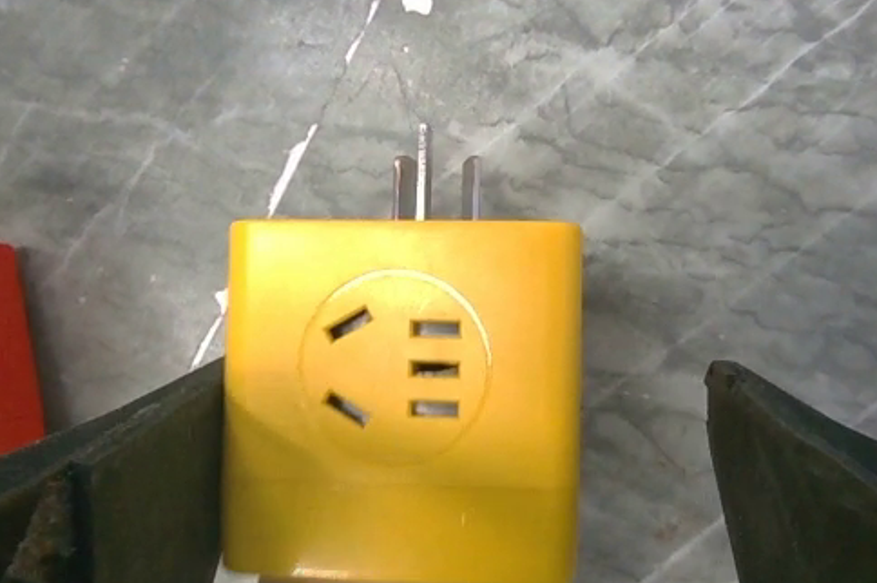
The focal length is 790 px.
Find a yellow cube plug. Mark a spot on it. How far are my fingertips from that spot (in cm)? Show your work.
Where the fingertips would meet: pixel (476, 376), depth: about 14.9 cm
Yellow cube plug: pixel (399, 317), depth: about 12.6 cm
Ahead = object depth - fingertip depth = 12.6 - 14.9 = -2.3 cm
Right of the fingertips: about -1.1 cm
Down from the fingertips: about -1.2 cm
Straight-line distance = sqrt(ahead^2 + right^2 + down^2) = sqrt((-2.3)^2 + (-1.1)^2 + (-1.2)^2) = 2.8 cm
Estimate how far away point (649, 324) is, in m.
0.183
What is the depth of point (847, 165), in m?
0.176
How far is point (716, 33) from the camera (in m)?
0.176
